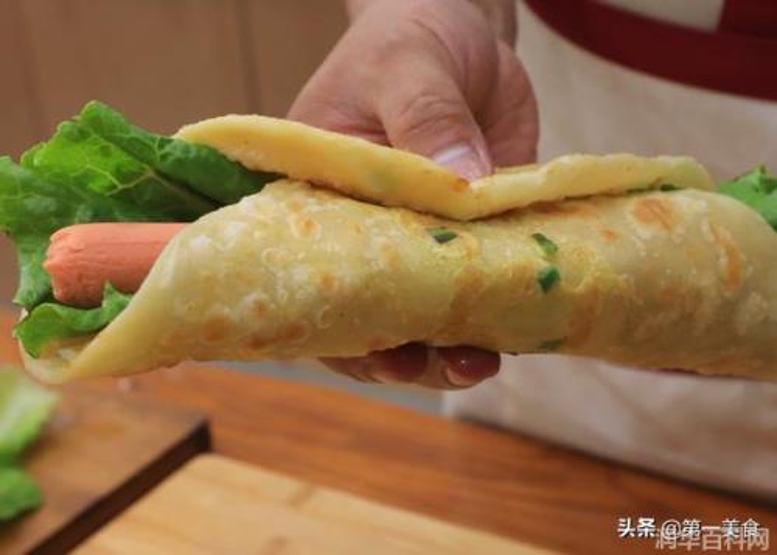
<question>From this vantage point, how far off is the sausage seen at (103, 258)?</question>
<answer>About 0.457 m</answer>
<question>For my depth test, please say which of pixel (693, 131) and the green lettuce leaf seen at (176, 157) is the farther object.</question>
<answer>Pixel (693, 131)</answer>
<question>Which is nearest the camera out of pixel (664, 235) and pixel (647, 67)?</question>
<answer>Pixel (664, 235)</answer>
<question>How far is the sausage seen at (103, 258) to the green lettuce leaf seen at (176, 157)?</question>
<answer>About 0.038 m</answer>
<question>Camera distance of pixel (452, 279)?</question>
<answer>About 0.484 m</answer>
